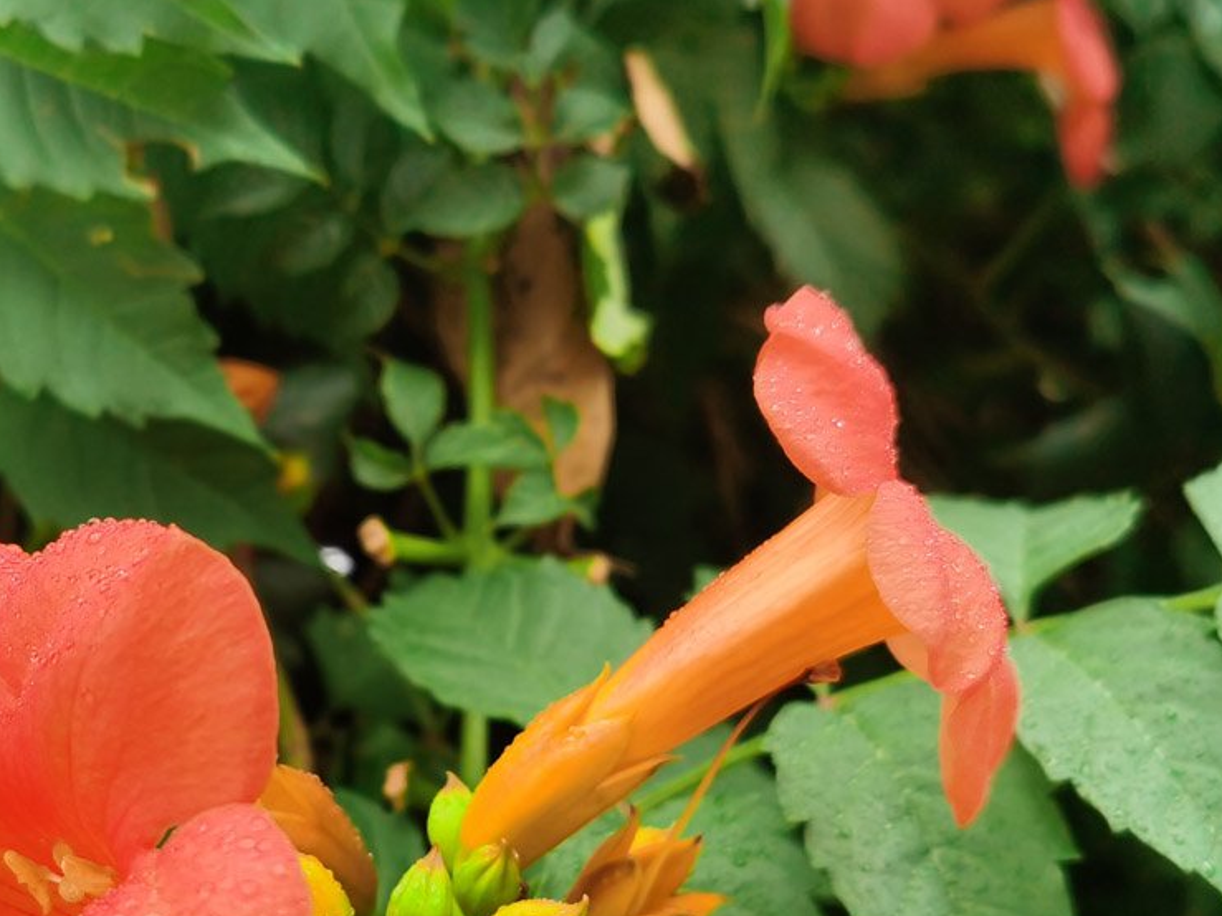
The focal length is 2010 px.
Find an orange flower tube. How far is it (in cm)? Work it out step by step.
Pixel: (782, 610)
Edge pixels: (520, 853), (916, 491)
Apparent size = √((916 - 520)² + (853 - 491)²) = 537 px
True size ≈ 4.9 cm
Depth = focal length · true size / apparent size = 2010 · 4.9 / 537 = 18.3 cm
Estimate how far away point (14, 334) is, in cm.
23.6
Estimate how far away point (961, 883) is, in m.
0.187
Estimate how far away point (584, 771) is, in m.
0.186
